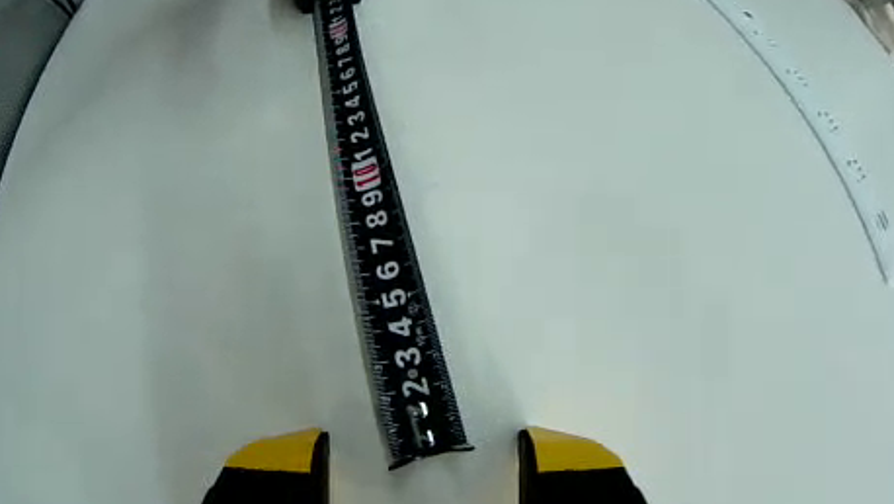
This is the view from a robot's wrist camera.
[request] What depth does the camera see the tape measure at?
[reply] approx. 115 millimeters
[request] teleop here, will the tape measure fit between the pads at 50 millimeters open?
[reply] yep
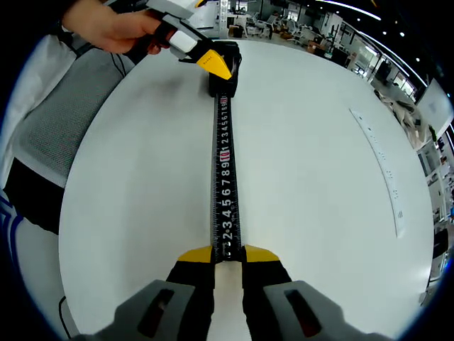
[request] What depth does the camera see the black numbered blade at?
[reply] approx. 125 millimeters
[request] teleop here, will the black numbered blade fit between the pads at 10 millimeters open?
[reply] nope
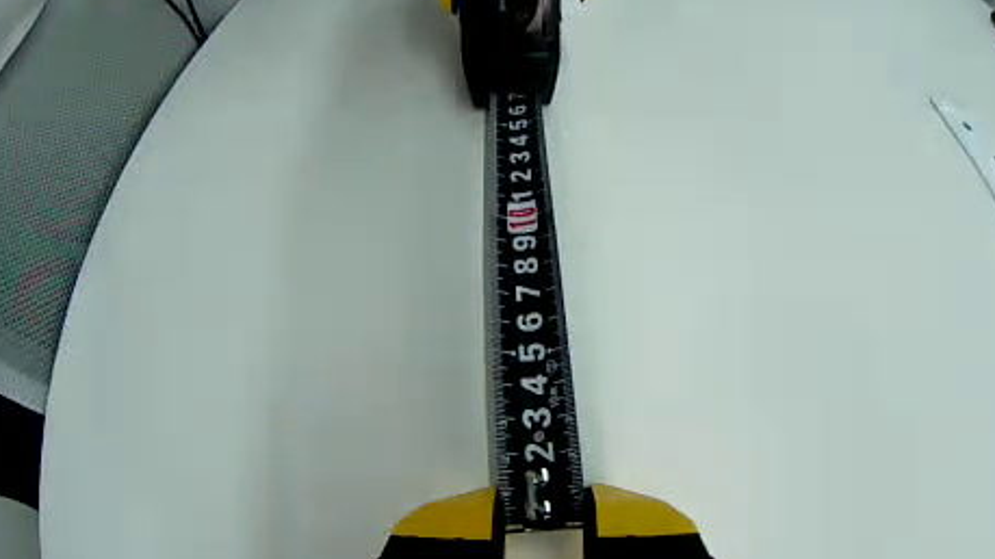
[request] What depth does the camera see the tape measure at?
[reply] approx. 117 millimeters
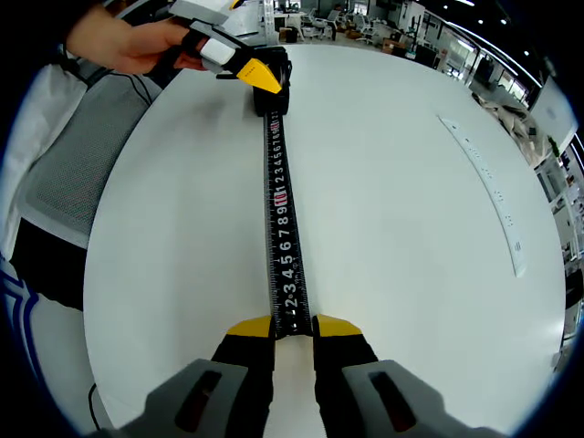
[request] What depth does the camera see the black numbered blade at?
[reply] approx. 110 millimeters
